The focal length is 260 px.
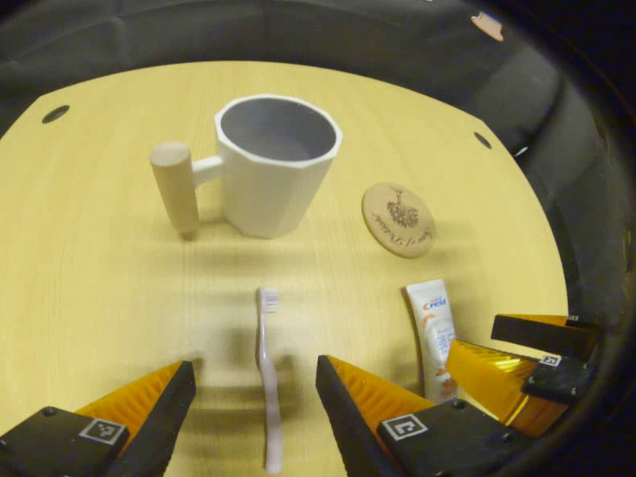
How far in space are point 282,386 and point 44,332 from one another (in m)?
0.219

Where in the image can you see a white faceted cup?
(274, 164)

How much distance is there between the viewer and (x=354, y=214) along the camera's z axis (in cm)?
27.0

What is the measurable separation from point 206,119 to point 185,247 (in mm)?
221

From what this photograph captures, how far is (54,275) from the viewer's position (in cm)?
14.0

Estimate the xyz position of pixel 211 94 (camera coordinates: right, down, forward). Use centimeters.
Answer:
(-14.9, -26.9, 32.9)

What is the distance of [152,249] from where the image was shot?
0.610ft

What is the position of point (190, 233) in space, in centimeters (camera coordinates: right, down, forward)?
(-10.9, -0.6, 20.5)

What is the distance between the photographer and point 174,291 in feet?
0.577

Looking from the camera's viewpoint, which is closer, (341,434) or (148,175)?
(341,434)

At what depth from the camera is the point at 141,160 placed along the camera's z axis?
0.233 meters

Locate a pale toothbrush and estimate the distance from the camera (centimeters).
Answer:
(267, 380), 16.3 centimeters

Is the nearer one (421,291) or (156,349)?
(156,349)

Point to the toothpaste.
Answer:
[434,336]

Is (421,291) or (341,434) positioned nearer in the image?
(341,434)

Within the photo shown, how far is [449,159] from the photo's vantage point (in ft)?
1.338

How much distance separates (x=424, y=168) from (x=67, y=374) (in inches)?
20.08

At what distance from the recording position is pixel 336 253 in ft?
0.785

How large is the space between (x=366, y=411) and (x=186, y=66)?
629mm

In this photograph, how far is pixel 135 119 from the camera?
266mm
